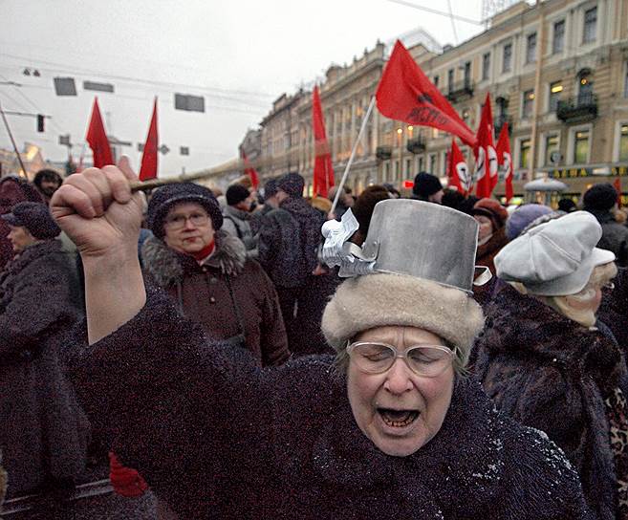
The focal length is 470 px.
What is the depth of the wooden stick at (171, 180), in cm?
89.4
